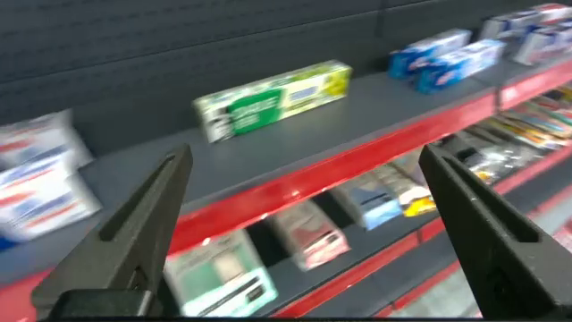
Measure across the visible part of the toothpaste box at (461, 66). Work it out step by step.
True span ≈ 4.7 cm
Opposite edges: (455, 51), (465, 77)
Span in pixels = √((465 - 455)² + (77 - 51)²) = 28 px
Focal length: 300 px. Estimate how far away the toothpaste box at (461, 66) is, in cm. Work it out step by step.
Distance from the camera = focal length · true span / span in pixels = 300 · 4.7 / 28 = 50.4 cm
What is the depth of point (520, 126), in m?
1.069
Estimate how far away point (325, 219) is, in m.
0.750
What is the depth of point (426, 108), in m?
0.436
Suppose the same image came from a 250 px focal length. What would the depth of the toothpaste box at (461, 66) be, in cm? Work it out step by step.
Distance from the camera = focal length · true span / span in pixels = 250 · 4.7 / 28 = 42.0 cm
